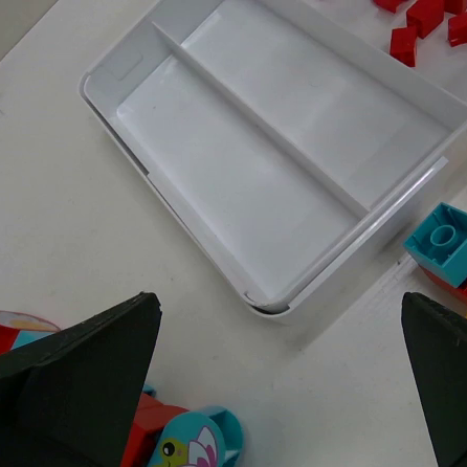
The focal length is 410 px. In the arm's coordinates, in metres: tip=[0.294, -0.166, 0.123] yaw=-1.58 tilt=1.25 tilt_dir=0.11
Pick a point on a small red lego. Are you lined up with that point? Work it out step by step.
Small red lego: at (402, 41)
Going straight down, the gripper lands at: (344, 341)
Offset right in the image ≈ 0.054 m
Offset up in the image ≈ 0.189 m
Image right, in the arm's axes = (cos(yaw), sin(yaw)) = (cos(-1.58), sin(-1.58)) = (-0.009, -1.000)
Image up, in the arm's axes = (-sin(yaw), cos(yaw)) = (1.000, -0.009)
Move = offset right · image right + offset up · image up = 0.054 · (-0.009, -1.000) + 0.189 · (1.000, -0.009) = (0.189, -0.056) m
New position = tip + move = (0.294, -0.166) + (0.189, -0.056) = (0.483, -0.222) m
Distance to move = √(0.189² + (-0.056)²) = 0.197 m
Lined up (within 0.02 m)? 0.197 ≥ 0.02, so no
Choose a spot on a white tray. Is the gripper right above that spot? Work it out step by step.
White tray: at (293, 146)
Going straight down, the gripper lands at: (344, 341)
Offset right in the image ≈ -0.023 m
Offset up in the image ≈ 0.127 m
Image right, in the arm's axes = (cos(yaw), sin(yaw)) = (cos(-1.58), sin(-1.58)) = (-0.009, -1.000)
Image up, in the arm's axes = (-sin(yaw), cos(yaw)) = (1.000, -0.009)
Move = offset right · image right + offset up · image up = -0.023 · (-0.009, -1.000) + 0.127 · (1.000, -0.009) = (0.127, 0.022) m
New position = tip + move = (0.294, -0.166) + (0.127, 0.022) = (0.421, -0.144) m
Distance to move = √(0.127² + 0.022²) = 0.129 m
Lined up (within 0.02 m)? 0.129 ≥ 0.02, so no
